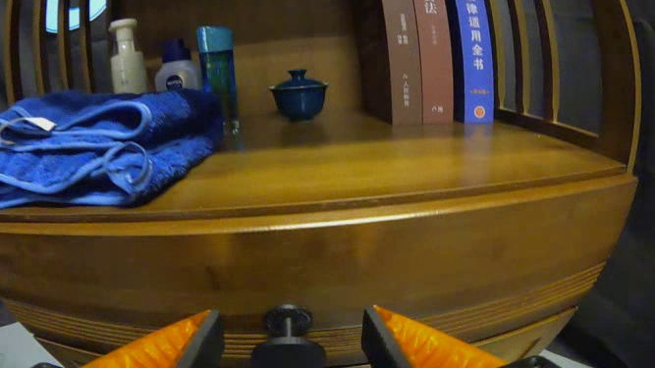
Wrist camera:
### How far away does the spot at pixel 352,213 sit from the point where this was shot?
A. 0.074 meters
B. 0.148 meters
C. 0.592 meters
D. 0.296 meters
B. 0.148 meters

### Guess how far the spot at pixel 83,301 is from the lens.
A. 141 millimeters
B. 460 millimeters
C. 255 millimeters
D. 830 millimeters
A. 141 millimeters

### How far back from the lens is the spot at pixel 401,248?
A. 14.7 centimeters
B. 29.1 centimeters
A. 14.7 centimeters

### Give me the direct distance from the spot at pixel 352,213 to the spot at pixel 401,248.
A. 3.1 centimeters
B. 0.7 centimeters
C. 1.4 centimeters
A. 3.1 centimeters

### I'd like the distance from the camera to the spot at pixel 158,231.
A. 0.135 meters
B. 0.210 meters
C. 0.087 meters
A. 0.135 meters

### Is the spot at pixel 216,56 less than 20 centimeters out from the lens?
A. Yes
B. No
B. No

